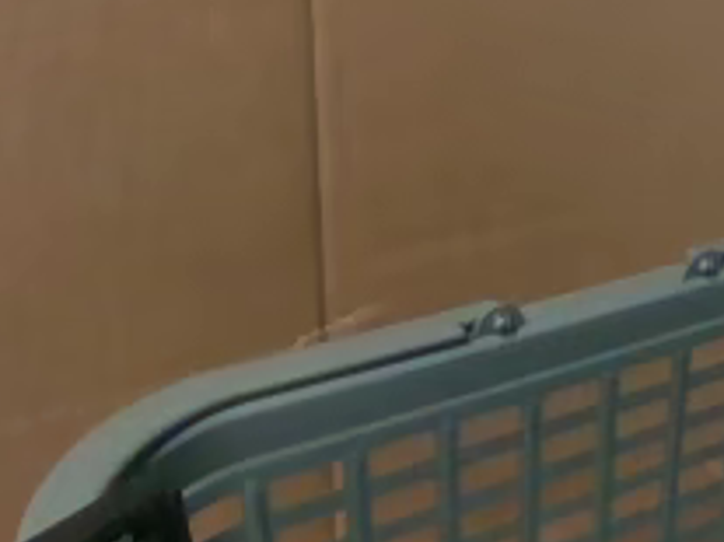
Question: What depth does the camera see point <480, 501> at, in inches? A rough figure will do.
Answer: 18

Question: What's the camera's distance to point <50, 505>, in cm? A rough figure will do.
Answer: 37

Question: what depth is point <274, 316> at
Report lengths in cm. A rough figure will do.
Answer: 56

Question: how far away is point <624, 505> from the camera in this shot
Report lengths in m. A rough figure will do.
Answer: 0.48

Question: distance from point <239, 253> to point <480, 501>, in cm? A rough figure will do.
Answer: 16

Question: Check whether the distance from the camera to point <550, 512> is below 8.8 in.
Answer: no

